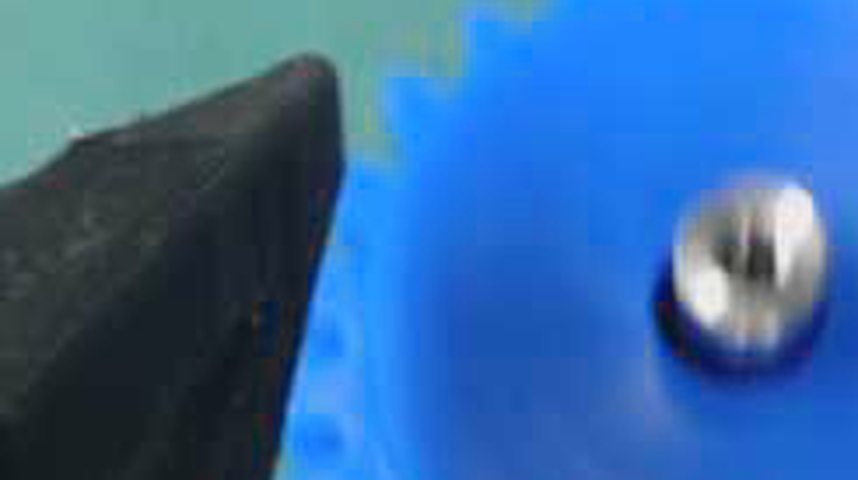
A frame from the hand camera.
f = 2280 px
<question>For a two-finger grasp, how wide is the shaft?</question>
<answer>In reality, the shaft is 1.2 centimeters wide.</answer>
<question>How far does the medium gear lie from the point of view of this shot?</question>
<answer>Seen from the camera, the medium gear lies at a depth of 17.5 centimeters.</answer>
